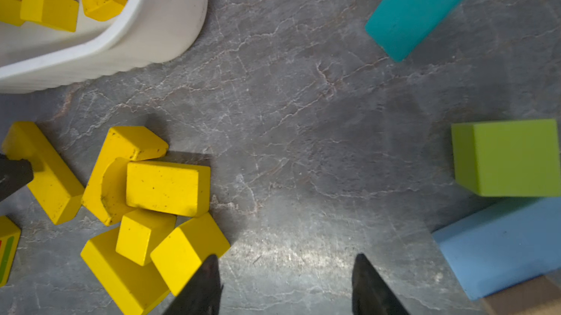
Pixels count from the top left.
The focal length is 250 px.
**Question:** Imagine arms parked at each side of the frame. Which arm, right or left, would need to stretch less to reach the light blue block near (519, 243)?
**Answer:** right

**Question:** If this photo were flipped upside down, would the green cube near (506, 158) appear below the light blue block near (519, 243)?
**Answer:** yes

**Question:** Seen from the camera, to align the gripper with the light blue block near (519, 243), should I move the gripper right or left?
**Answer:** right

